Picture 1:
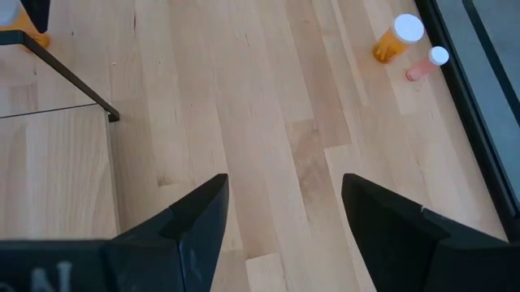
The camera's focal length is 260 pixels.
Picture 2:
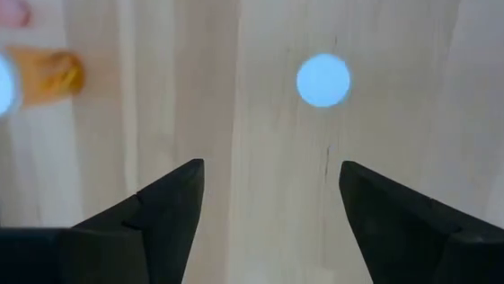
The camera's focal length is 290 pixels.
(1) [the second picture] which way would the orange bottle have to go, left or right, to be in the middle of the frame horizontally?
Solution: right
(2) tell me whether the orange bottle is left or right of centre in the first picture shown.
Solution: left
